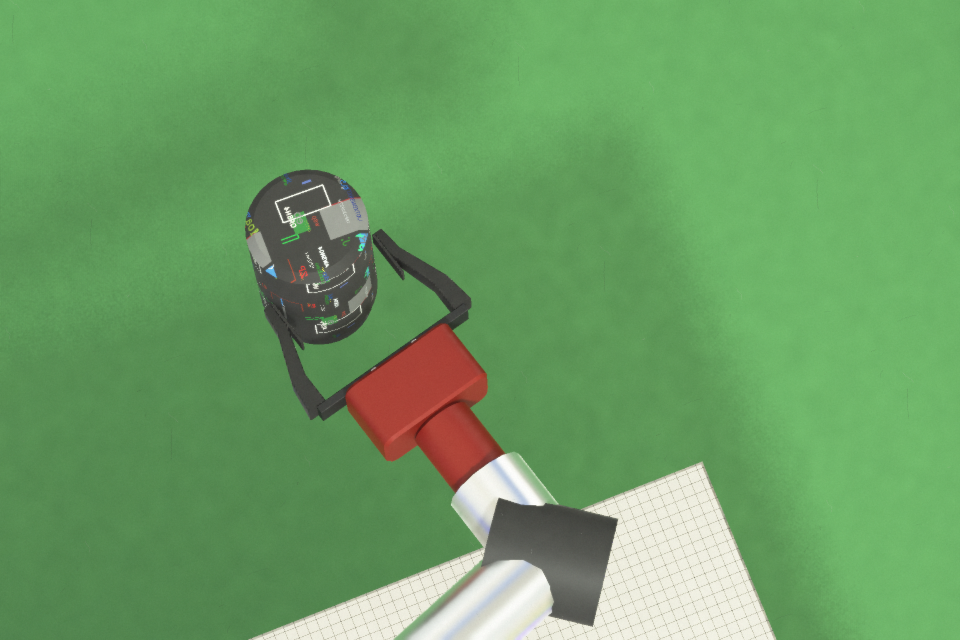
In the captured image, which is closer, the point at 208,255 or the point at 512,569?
the point at 512,569

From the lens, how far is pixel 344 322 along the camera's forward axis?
2374mm

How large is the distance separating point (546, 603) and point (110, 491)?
980mm

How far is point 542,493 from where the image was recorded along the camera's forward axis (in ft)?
7.48

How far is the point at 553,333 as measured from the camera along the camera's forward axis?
3.18 meters

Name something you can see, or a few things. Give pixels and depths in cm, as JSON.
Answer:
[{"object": "jar", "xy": [313, 254], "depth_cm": 228.9}]

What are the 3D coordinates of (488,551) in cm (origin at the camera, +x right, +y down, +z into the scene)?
(0.6, 15.4, 224.7)

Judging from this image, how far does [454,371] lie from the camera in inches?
90.75

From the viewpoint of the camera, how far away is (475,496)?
7.462ft

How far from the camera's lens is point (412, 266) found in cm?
234.9

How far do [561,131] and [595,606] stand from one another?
1.04m

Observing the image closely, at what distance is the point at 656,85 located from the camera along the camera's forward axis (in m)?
3.23

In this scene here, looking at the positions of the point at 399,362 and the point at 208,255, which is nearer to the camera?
the point at 399,362

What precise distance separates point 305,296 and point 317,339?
86 mm

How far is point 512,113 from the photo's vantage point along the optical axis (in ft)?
10.59

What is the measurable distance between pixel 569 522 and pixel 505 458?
0.06 metres

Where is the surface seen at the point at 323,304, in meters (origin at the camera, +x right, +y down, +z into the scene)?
(-0.108, -0.011, 2.328)

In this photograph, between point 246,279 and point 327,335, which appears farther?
point 246,279
